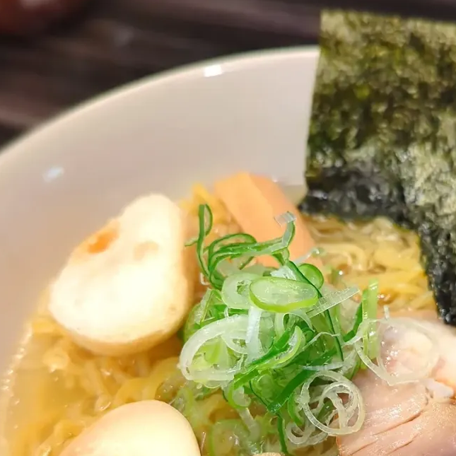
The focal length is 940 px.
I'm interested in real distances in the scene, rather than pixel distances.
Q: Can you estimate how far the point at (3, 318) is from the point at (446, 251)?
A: 13.6 cm or so.
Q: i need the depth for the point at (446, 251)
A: Depth: 29.1 cm.
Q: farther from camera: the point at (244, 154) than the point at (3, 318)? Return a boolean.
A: true
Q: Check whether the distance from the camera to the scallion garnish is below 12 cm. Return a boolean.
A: false
